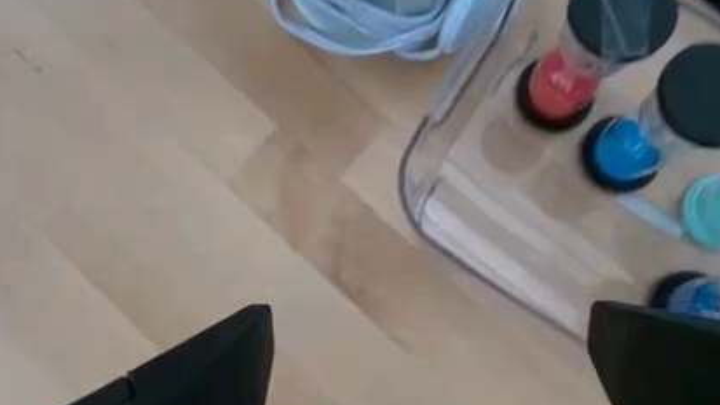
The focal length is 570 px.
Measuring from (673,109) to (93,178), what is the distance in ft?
1.01

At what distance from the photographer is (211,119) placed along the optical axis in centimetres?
34.7

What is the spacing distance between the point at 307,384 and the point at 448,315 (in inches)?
3.49

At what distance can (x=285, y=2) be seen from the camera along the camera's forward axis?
35.8cm

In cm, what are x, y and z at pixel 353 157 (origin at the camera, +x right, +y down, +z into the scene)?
(-0.4, -2.6, 34.1)

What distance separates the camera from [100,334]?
32.2cm

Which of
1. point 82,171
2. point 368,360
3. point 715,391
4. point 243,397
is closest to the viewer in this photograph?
point 715,391

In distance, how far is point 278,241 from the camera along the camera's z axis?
1.088 ft

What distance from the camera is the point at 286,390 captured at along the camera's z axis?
314 millimetres

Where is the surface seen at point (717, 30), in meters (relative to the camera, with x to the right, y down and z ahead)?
(0.224, -0.107, 0.350)

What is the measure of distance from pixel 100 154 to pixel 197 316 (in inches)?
4.46

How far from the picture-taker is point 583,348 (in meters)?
0.32

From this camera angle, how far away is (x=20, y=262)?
0.33m

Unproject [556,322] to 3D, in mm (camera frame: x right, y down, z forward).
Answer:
(113, 69, 319)

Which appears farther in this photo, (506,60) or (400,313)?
(506,60)

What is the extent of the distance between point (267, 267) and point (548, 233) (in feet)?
0.54

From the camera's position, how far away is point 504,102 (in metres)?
0.35

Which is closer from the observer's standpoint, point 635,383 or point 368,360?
point 635,383

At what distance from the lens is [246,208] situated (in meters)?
0.34

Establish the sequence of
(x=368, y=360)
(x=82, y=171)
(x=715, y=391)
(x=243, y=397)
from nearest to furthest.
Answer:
(x=715, y=391) → (x=243, y=397) → (x=368, y=360) → (x=82, y=171)

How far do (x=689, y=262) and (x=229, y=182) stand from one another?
275 mm

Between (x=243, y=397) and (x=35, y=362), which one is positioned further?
(x=35, y=362)

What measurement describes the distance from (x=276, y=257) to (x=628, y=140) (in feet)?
0.69
